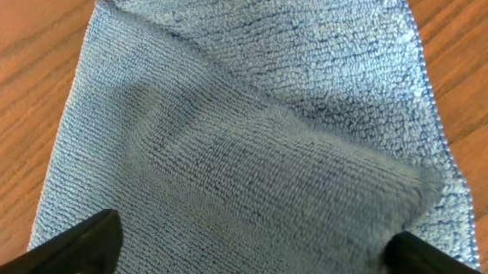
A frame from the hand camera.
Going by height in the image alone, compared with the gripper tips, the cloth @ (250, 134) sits higher.
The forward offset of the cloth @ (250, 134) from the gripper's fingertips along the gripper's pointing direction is 19 mm.
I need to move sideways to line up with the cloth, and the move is 6 mm to the right.
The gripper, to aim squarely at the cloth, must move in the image up.
